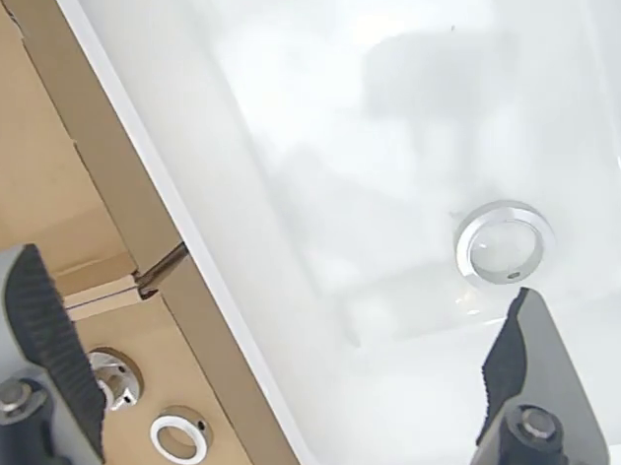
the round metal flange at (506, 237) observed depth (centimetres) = 25
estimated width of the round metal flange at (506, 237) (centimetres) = 5
